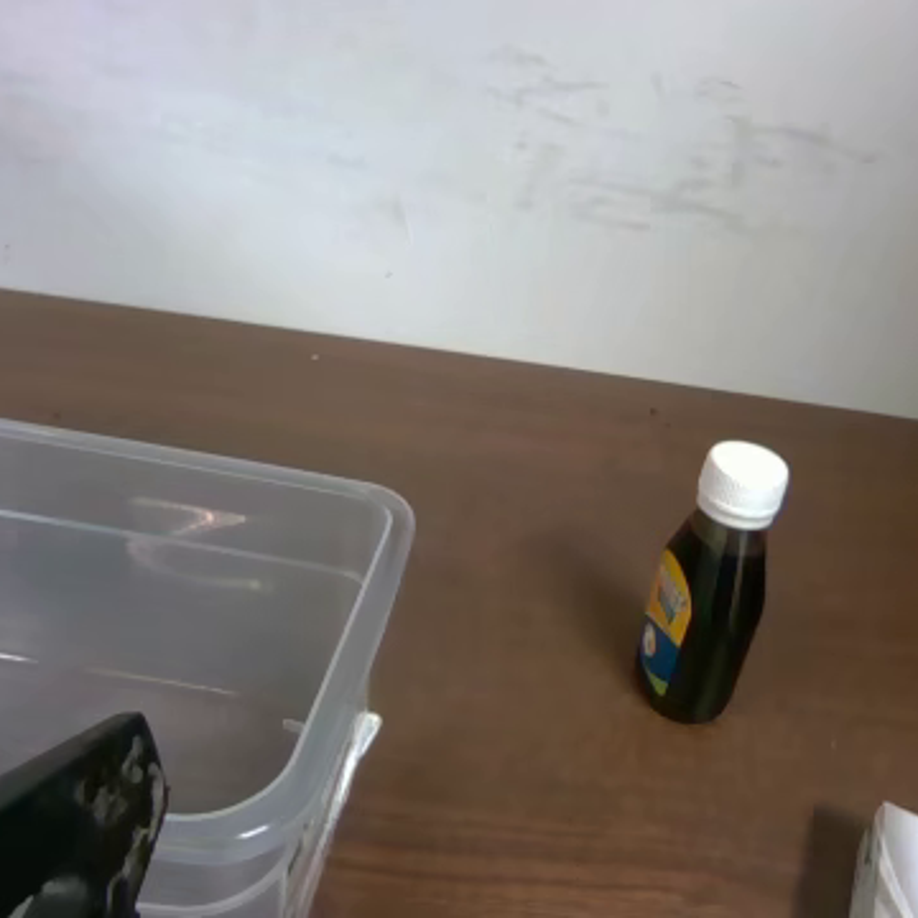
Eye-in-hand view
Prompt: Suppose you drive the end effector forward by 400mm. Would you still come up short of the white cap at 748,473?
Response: nope

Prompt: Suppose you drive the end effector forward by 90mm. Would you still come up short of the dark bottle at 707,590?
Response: yep

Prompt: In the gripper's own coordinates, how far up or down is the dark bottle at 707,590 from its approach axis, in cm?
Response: It's 10.3cm down.

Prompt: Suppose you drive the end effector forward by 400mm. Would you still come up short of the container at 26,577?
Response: nope

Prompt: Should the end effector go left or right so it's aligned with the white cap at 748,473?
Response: right

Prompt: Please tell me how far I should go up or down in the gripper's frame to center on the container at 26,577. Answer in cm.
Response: It's 9.3cm down.

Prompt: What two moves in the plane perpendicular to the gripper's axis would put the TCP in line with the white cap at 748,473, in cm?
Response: It's 6.5cm right and 5.7cm down.

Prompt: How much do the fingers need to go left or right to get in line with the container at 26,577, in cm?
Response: Best guess: 19.5cm left.

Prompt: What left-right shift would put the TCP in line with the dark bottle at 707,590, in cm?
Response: Probably 5.3cm right.

